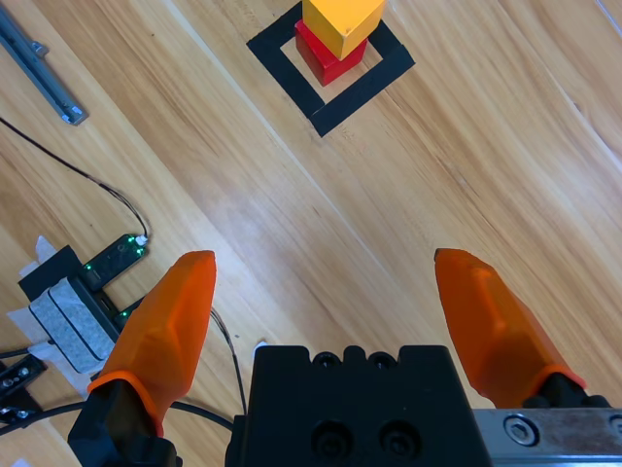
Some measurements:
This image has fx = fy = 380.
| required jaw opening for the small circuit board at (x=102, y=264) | 0.9 inches |
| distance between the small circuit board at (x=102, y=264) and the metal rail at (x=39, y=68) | 6.5 inches |
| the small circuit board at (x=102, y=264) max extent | 2.5 inches |
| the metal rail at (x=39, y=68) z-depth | 12.0 inches |
